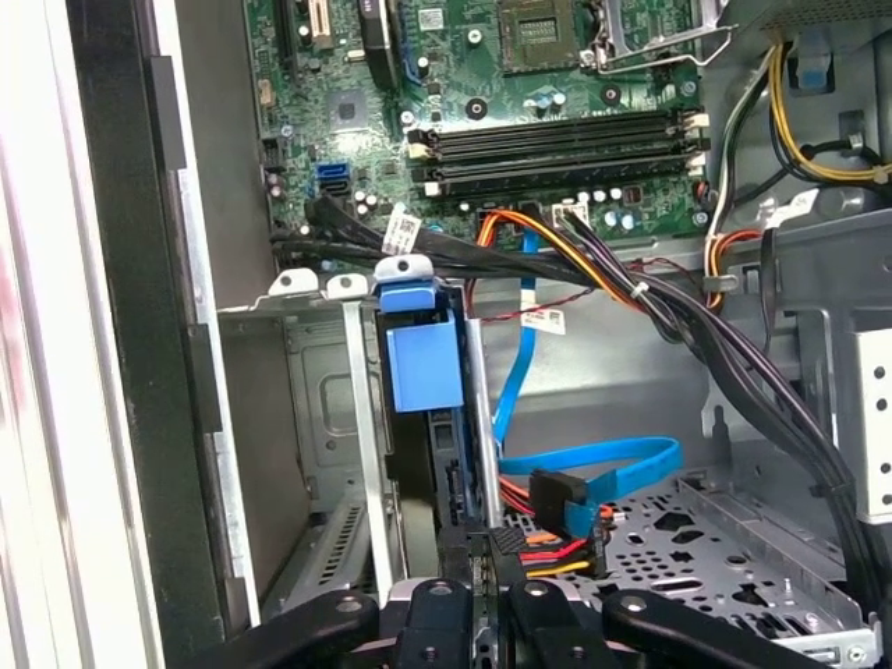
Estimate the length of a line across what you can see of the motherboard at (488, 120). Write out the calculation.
Real span ≈ 23.9 cm
Edge pixels: (259, 120), (705, 120)
Span in the image = 705 − 259 = 446 px
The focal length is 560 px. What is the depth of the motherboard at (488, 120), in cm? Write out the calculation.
Distance from the camera = focal length × real span / span in the image = 560 × 23.9 / 446 = 30.0 cm
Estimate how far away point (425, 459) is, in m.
0.178
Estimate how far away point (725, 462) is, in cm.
32.8
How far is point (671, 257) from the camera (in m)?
0.315
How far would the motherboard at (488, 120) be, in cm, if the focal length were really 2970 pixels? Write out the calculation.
Distance from the camera = focal length × real span / span in the image = 2970 × 23.9 / 446 = 159.2 cm
